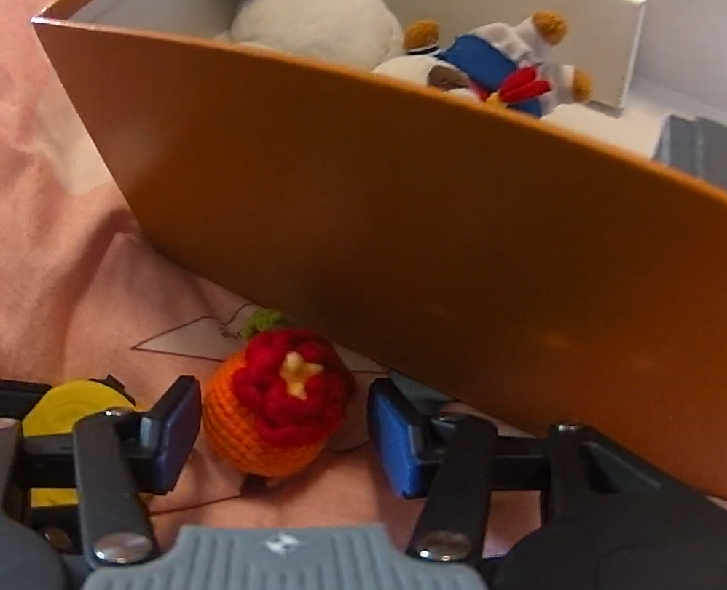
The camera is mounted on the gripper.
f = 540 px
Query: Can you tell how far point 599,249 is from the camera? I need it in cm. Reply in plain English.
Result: The range from the camera to point 599,249 is 9.6cm.
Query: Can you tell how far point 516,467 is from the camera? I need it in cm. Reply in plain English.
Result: The range from the camera to point 516,467 is 8.5cm.
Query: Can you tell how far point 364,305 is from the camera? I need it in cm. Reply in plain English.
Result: The range from the camera to point 364,305 is 15.7cm.
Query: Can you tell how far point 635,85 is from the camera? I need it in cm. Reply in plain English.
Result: The range from the camera to point 635,85 is 26.0cm.
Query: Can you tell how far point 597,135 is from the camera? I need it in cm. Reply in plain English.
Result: The range from the camera to point 597,135 is 23.7cm.
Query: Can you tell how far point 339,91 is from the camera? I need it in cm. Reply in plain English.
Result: The range from the camera to point 339,91 is 9.7cm.
